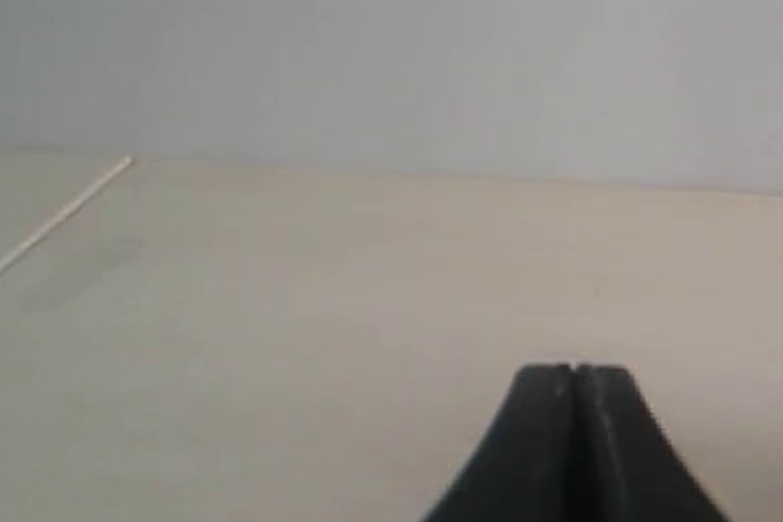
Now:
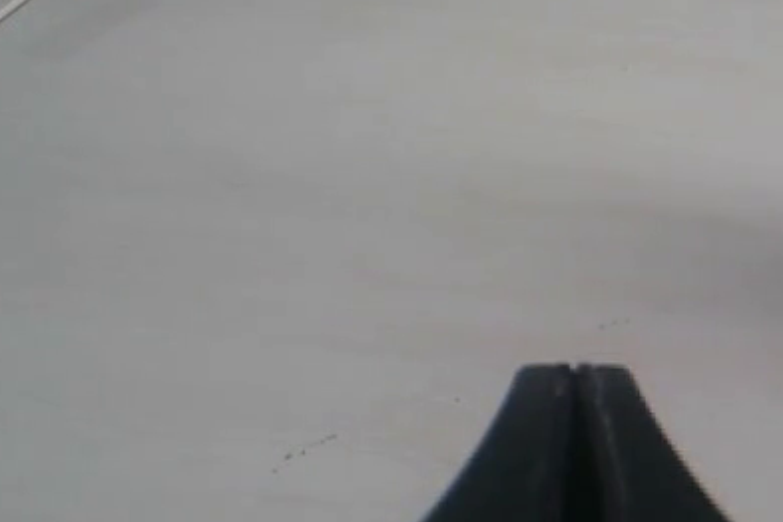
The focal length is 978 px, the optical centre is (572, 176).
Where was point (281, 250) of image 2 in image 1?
[266, 501]
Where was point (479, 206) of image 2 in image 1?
[459, 443]
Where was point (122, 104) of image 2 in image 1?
[115, 353]
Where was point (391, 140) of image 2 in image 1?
[374, 377]
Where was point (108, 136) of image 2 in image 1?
[101, 388]
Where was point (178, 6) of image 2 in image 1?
[171, 249]
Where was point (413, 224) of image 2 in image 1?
[395, 466]
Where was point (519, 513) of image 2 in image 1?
on the gripper
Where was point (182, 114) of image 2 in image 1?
[172, 361]
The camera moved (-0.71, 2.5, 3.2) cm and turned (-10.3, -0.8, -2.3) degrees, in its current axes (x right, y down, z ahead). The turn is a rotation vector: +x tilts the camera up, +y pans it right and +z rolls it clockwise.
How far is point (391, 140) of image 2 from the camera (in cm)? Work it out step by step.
Match in image 1: (374, 377)
Lens distortion: small
Without the rotation = (374, 377) rotated by (10.3, 0.8, 2.3) degrees = (388, 191)
Parallax in y = 191 - 140 = 51 px
Pixels from centre = 191 - 176 = 15 px
Depth = (focal length * move down - pixels from centre * move ahead) / parallax = (978 * 2.5 - 15 * 3.2) / 51 = (2445 - 48) / 51 = 2397 / 51 = 47.0 cm
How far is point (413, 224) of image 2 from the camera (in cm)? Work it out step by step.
Match in image 1: (395, 466)
Lens distortion: small
Without the rotation = (395, 466) rotated by (10.3, 0.8, 2.3) degrees = (407, 275)
Parallax in y = 275 - 224 = 51 px
Pixels from centre = 275 - 176 = 99 px
Depth = (focal length * move down - pixels from centre * move ahead) / parallax = (978 * 2.5 - 99 * 3.2) / 51 = (2445 - 316.8) / 51 = 2128.2 / 51 = 41.7 cm
